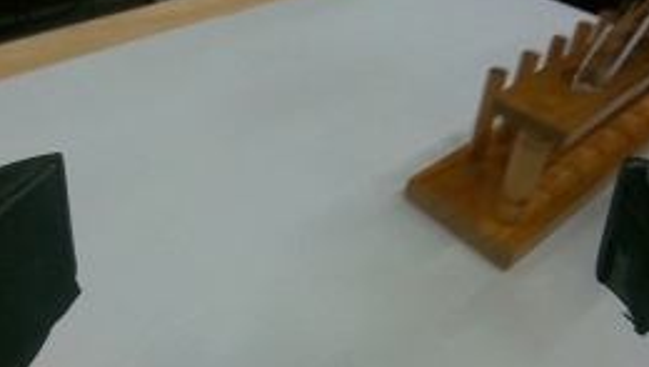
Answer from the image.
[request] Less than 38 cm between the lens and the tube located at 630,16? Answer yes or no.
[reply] yes
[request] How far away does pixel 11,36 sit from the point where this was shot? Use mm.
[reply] Close to 1656 mm.
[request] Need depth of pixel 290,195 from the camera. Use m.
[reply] The camera is 0.306 m from pixel 290,195.
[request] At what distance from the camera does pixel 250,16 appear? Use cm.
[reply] 47.3 cm, roughly.
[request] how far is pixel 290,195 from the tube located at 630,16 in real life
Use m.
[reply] ~0.182 m
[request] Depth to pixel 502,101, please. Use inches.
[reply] Estimated at 9.3 in.
